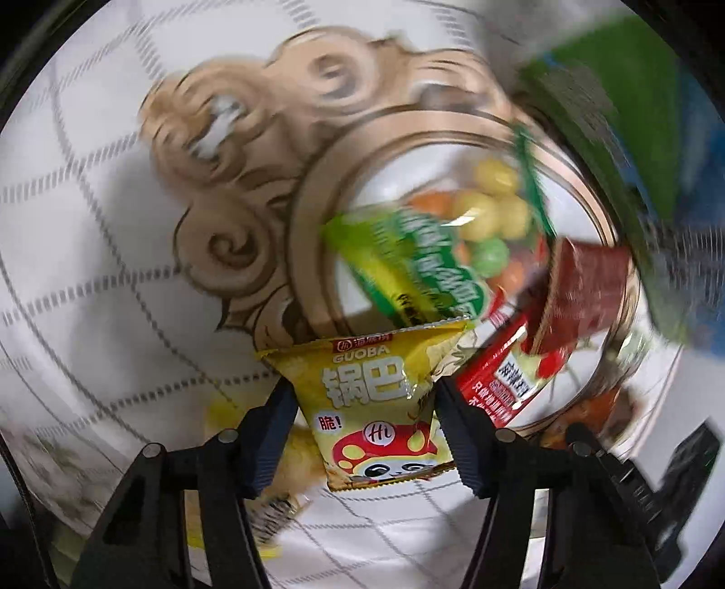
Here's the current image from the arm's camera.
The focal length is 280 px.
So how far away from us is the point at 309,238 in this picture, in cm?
Maybe 10.9 cm.
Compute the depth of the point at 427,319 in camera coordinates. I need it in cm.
About 11.8 cm.
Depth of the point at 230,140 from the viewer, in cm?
I'd estimate 9.1 cm.
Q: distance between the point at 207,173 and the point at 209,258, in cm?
roughly 3.6 cm
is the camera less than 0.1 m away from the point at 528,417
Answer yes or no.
no
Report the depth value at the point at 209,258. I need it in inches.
4.1 in, roughly.
